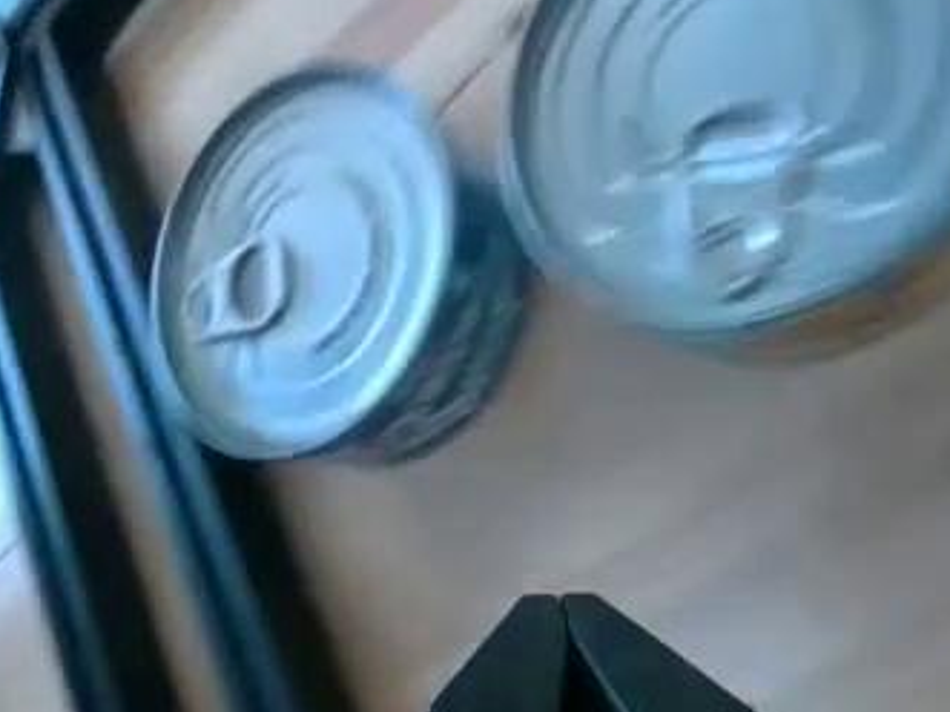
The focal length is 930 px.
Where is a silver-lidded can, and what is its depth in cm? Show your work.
Position in the image: (340, 254)
Endpoints: (338, 67), (338, 455)
Size in the image = 455 - 67 = 388 px
Real size ≈ 8.4 cm
Depth = focal length · real size / size in the image = 930 · 8.4 / 388 = 20.1 cm
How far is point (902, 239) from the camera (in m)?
0.135
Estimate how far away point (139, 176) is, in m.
0.283
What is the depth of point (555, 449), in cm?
20.0
